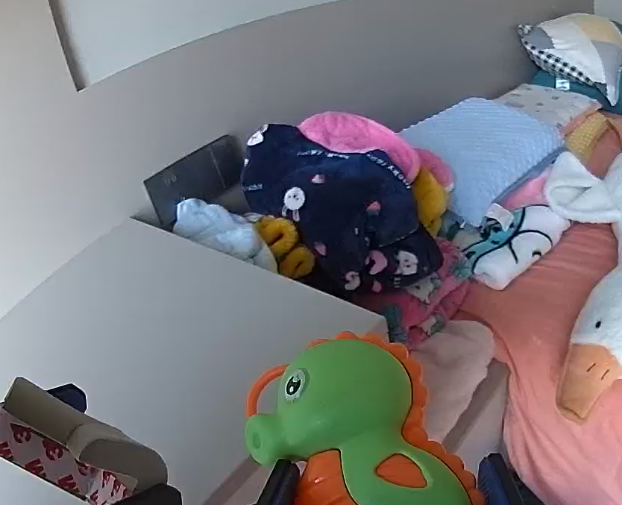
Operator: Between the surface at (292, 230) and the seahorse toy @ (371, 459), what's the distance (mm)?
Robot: ~528 mm.
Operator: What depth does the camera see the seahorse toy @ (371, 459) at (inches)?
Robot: ~3.9 in.
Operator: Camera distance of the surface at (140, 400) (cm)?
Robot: ~34.7 cm.
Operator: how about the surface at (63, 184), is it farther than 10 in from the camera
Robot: Yes.
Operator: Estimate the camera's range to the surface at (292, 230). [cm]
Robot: ~61.9 cm.
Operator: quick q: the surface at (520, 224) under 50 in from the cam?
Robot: Yes.
